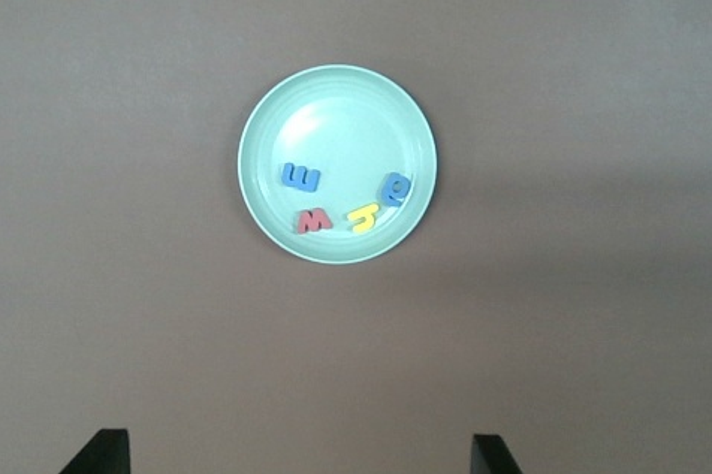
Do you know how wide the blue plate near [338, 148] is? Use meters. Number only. 0.199
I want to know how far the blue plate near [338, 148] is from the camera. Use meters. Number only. 0.599
